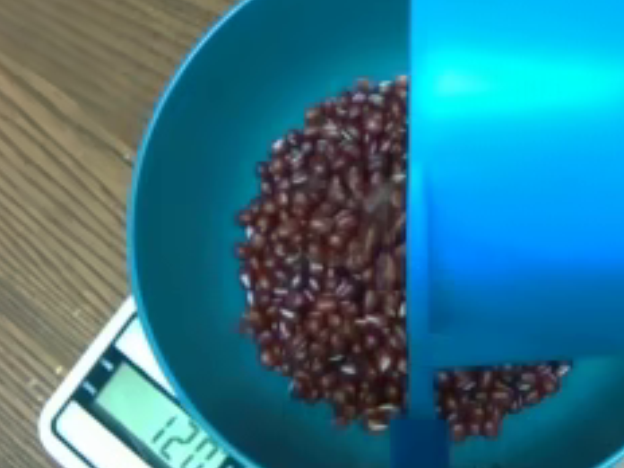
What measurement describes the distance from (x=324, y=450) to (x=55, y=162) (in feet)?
0.595

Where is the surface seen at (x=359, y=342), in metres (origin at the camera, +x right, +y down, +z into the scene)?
(0.016, 0.035, 0.286)

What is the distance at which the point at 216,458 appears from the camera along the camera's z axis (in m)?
0.319

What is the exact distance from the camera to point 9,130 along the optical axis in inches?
15.12

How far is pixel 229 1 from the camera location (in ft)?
1.247

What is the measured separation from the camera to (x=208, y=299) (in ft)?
0.918

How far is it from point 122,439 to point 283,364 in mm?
76

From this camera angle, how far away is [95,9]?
39.0 centimetres

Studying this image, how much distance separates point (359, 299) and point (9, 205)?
0.166 meters

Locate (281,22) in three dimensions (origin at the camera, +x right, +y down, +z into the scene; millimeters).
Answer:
(-9, -66, 274)

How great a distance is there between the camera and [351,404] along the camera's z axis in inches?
11.23

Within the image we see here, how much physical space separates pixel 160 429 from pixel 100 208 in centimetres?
9.5

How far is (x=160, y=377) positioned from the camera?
327mm

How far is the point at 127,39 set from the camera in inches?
15.13

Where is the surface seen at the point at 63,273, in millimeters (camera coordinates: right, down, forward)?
(-96, 15, 365)

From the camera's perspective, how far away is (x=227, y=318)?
0.936ft

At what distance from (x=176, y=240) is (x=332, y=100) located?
0.249 feet
